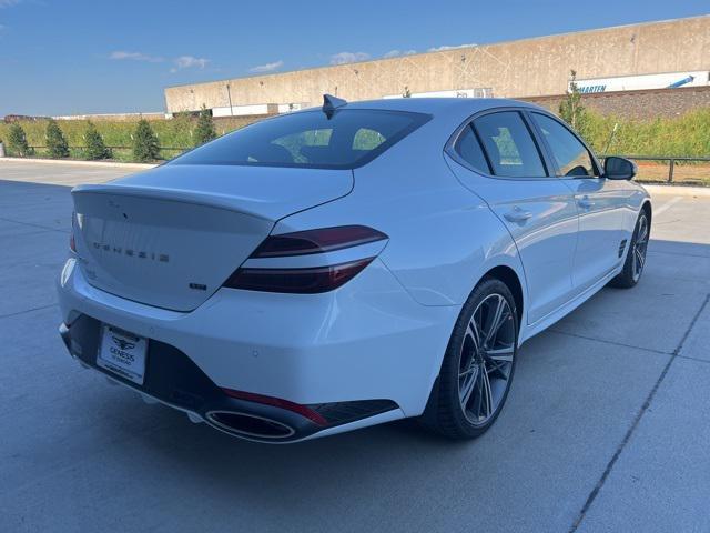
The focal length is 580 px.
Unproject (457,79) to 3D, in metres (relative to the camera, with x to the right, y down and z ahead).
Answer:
(9.07, -16.52, 50.88)

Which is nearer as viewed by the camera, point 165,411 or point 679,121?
point 165,411

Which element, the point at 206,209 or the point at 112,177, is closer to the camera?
the point at 206,209

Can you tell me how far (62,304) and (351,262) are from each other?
1.52 meters

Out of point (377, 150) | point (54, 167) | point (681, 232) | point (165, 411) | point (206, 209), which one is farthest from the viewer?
point (54, 167)

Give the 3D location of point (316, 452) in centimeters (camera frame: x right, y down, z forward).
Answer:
(-18, 86, 265)

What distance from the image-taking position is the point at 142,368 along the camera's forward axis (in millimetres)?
2219

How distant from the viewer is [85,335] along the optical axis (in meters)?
2.49

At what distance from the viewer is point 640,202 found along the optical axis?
16.0ft

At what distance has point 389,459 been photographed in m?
2.59

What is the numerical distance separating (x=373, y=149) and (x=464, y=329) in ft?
2.82

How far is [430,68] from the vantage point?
170ft

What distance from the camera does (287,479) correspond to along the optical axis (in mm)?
2457

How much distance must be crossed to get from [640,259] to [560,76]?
4480 centimetres

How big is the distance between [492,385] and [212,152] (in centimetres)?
184

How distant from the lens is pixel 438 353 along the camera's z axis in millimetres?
2293

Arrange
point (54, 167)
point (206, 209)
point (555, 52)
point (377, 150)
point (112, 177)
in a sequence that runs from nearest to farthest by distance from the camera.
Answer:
point (206, 209)
point (377, 150)
point (112, 177)
point (54, 167)
point (555, 52)

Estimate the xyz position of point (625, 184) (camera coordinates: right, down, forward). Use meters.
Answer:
(2.13, -0.64, 4.55)

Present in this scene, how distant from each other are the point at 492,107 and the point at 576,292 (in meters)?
1.40

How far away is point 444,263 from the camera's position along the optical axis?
227cm

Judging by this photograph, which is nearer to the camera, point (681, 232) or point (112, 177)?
point (681, 232)

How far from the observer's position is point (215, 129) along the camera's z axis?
27703 mm

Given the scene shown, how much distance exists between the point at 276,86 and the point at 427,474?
210 ft
